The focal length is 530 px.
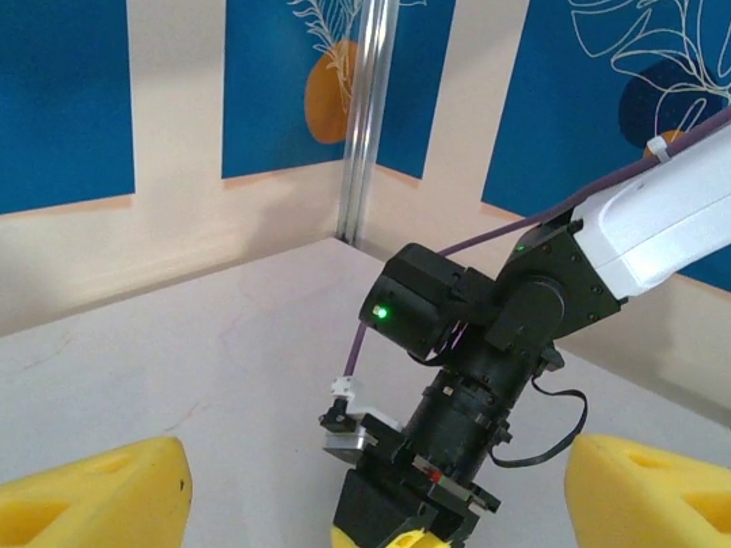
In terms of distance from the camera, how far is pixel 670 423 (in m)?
0.591

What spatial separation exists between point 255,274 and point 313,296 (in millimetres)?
97

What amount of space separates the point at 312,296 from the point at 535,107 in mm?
401

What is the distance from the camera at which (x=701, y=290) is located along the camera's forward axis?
2.124 feet

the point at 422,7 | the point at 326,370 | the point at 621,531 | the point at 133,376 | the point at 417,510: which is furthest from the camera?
the point at 422,7

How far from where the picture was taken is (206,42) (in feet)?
2.107

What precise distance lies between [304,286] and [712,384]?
54.7 cm

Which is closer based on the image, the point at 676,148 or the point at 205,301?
the point at 676,148

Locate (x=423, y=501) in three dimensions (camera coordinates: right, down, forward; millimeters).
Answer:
(35, 137, 323)

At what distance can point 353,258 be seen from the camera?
86.6cm

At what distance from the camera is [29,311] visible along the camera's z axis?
0.599m

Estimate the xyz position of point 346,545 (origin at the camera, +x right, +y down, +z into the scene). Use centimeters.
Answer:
(-1.2, 16.6, 32.6)

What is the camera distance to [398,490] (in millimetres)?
333

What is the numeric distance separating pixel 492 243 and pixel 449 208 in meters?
0.092

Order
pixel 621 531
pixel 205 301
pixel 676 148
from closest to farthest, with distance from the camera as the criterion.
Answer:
pixel 621 531, pixel 676 148, pixel 205 301

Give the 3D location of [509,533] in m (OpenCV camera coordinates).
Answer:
(0.117, 0.211, 0.434)

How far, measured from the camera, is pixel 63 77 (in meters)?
0.537

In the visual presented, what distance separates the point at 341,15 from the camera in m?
0.791

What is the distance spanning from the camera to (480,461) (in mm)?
351

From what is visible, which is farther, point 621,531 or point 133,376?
point 133,376

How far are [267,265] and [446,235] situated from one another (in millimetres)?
293

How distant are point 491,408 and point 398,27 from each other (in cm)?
67.6
